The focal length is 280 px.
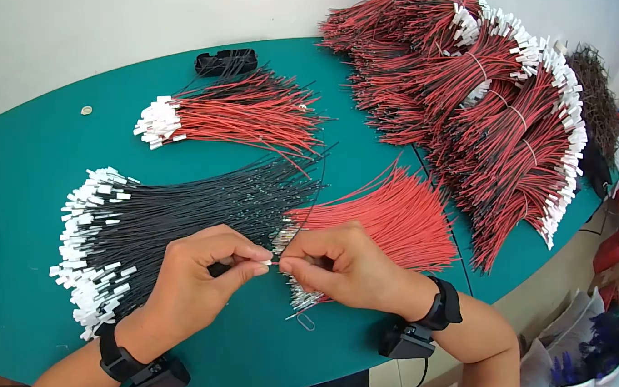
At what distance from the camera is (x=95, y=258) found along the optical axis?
0.24 metres

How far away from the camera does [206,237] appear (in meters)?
0.21

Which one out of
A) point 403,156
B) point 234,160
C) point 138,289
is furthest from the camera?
point 403,156

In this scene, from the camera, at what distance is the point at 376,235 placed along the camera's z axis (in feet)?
1.07

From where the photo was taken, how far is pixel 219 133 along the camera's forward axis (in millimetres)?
366

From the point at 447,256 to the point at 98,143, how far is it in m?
0.54

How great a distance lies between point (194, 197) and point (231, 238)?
0.392 ft

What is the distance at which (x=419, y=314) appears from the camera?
9.38 inches

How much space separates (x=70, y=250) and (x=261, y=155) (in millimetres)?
287

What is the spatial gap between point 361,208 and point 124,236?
0.29 metres

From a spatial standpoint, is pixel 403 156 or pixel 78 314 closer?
pixel 78 314

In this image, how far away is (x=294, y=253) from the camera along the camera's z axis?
239 millimetres

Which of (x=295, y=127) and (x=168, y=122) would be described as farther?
(x=295, y=127)

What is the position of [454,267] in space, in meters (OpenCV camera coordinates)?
(0.207, 0.100, 0.344)

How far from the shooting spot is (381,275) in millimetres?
223

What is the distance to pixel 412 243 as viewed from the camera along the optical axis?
13.05 inches

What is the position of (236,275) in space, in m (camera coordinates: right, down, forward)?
(-0.061, 0.071, 0.228)

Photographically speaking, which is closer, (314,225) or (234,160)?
(314,225)

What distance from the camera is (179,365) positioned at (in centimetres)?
21.3

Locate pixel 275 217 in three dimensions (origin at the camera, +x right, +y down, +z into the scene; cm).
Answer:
(-4.0, 2.8, 32.7)

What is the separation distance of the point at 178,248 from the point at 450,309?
255 millimetres

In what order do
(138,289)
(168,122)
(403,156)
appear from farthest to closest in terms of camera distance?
(403,156), (168,122), (138,289)

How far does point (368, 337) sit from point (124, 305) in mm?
278
